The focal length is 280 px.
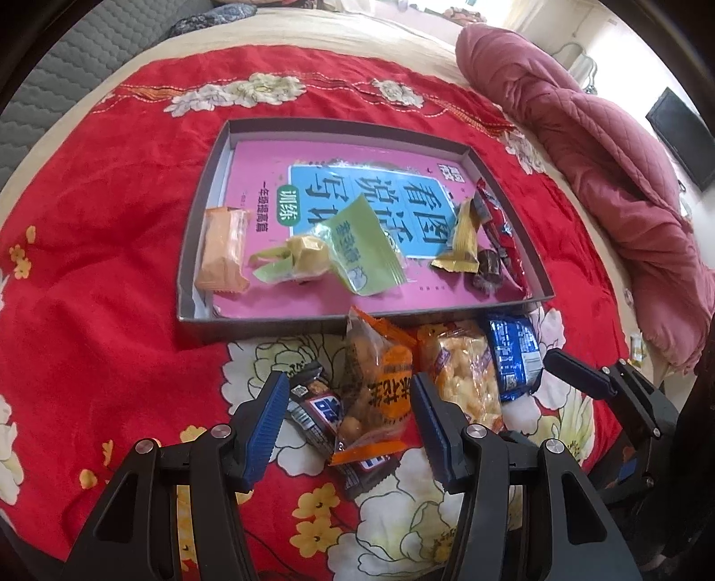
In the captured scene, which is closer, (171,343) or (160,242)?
(171,343)

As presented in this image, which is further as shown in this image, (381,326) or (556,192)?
(556,192)

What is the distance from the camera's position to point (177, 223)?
0.607 ft

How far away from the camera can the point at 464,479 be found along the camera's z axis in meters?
0.06

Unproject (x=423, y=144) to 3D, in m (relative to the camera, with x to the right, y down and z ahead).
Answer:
(0.088, -0.199, 0.291)

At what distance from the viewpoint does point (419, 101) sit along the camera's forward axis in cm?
37.5

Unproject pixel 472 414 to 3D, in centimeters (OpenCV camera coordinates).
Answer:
(7.8, 7.0, 15.6)

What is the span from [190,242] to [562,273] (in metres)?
0.41

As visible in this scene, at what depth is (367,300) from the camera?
0.20m

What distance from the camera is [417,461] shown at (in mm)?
159

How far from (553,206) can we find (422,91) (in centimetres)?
32.3

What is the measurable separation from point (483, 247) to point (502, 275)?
0.04 m

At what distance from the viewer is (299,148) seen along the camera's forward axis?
256 millimetres

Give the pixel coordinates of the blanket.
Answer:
[103, 277]

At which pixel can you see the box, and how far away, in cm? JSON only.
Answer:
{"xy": [268, 329], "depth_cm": 15.2}

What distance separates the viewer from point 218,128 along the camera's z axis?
25.1 centimetres

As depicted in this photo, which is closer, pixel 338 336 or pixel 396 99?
pixel 338 336

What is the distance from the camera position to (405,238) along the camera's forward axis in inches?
9.10

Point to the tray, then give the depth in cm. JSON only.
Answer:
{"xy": [340, 130], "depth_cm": 26.2}

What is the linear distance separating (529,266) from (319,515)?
0.929ft
